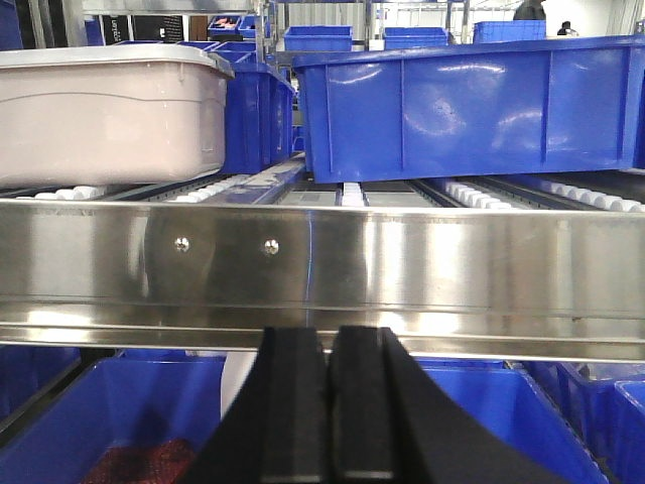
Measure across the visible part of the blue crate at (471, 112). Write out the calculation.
True span ≈ 16.3 cm
Endpoints: (468, 45), (474, 174)
Span in the image = √((474 - 468)² + (174 - 45)²) = 129 px
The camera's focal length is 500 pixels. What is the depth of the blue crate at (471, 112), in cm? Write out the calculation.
Depth = focal length × true span / span in the image = 500 × 16.3 / 129 = 63.2 cm
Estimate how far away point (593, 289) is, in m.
0.310
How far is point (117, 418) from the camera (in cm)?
94.5
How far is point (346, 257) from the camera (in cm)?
31.6
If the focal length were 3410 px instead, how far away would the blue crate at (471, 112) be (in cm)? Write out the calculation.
Depth = focal length × true span / span in the image = 3410 × 16.3 / 129 = 430.9 cm
